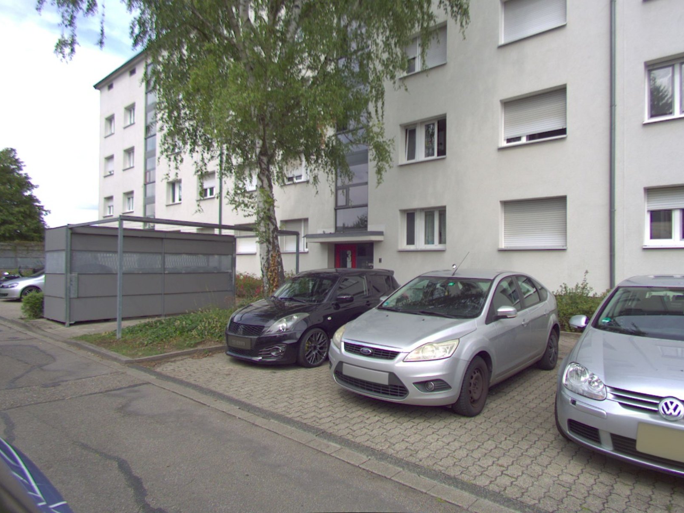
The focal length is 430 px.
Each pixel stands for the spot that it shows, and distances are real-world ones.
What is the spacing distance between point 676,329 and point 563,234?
6.55m

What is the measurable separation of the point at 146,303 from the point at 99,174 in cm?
2494

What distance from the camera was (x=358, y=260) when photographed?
1545 cm

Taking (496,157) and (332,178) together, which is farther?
(332,178)

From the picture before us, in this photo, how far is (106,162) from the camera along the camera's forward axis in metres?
31.4

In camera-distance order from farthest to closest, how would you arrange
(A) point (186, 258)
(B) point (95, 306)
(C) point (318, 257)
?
(C) point (318, 257) → (A) point (186, 258) → (B) point (95, 306)

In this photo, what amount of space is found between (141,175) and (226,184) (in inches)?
372

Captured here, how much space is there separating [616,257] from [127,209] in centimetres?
2863

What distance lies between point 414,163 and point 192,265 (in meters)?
7.35

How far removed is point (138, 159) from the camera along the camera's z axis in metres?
27.5

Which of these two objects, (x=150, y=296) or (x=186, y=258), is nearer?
(x=150, y=296)

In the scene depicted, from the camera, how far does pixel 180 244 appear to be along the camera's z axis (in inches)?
478

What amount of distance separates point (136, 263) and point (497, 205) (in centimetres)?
973

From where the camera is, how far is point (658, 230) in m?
9.43

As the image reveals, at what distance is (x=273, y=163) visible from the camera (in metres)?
9.12

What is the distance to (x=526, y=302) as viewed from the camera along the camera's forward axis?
18.1 feet

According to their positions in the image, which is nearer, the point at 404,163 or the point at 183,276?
the point at 183,276

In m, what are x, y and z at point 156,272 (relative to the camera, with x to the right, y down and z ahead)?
(-4.96, 0.42, 11.68)

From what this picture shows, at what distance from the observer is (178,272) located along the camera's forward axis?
12.1 meters

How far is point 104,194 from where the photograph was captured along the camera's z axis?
31106mm

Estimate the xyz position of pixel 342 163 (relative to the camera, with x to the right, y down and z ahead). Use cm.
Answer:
(3, -257, 1218)

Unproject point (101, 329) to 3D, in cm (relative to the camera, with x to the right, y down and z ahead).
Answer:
(-536, 158, 980)

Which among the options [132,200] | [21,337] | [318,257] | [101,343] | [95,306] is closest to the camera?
[101,343]
